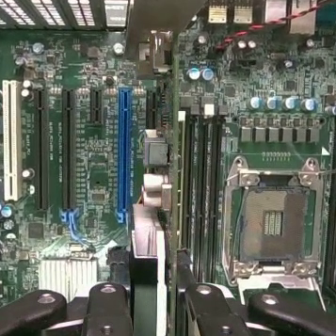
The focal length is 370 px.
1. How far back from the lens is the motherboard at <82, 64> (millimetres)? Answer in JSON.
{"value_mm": 262}
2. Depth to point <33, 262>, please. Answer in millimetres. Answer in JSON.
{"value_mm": 276}
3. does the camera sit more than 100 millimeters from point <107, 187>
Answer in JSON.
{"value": true}
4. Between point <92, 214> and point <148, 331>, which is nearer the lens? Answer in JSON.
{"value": "point <148, 331>"}
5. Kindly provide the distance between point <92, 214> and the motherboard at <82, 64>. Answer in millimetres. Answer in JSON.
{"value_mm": 111}
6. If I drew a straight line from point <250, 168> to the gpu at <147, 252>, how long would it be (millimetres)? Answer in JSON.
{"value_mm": 178}
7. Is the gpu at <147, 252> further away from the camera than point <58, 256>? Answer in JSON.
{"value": false}
